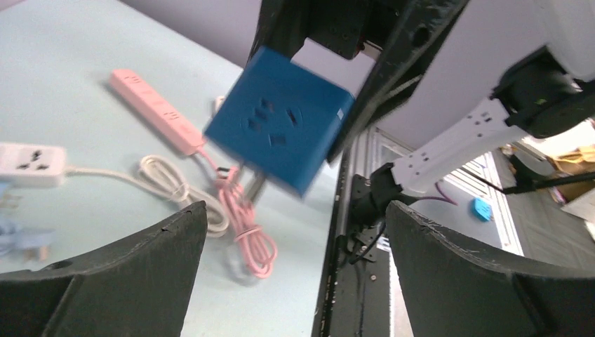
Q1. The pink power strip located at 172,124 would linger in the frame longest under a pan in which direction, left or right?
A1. Left

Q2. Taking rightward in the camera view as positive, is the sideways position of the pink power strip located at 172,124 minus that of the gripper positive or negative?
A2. Negative

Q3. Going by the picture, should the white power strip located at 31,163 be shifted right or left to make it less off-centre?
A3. Right

